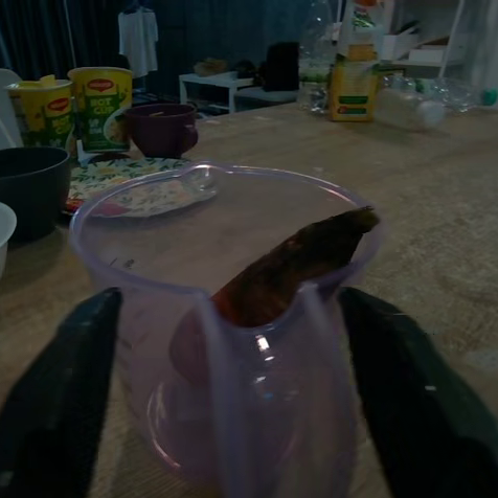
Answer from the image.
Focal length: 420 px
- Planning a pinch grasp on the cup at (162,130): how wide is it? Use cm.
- Somewhere near 7.9 centimetres.
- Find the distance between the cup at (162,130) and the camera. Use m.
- Its depth is about 0.503 metres.
